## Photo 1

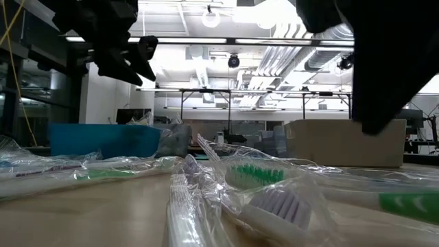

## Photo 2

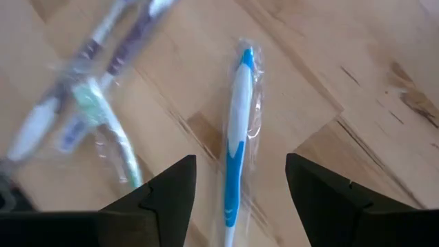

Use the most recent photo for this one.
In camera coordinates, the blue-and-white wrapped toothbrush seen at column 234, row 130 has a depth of 5.7 inches.
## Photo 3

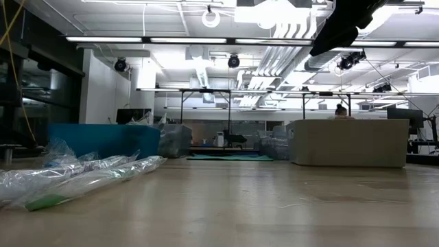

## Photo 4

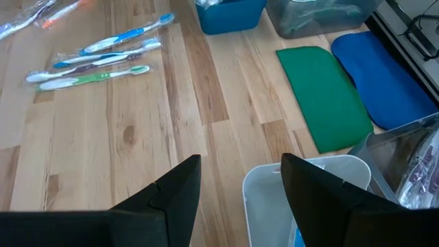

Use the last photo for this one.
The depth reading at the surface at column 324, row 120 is 13.5 inches.
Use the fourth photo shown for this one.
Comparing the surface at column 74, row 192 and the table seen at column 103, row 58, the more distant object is the table seen at column 103, row 58.
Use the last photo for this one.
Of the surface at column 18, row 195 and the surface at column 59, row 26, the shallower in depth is the surface at column 18, row 195.
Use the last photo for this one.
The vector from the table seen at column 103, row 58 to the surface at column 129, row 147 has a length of 7.0 inches.
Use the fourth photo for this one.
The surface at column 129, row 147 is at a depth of 12.7 inches.
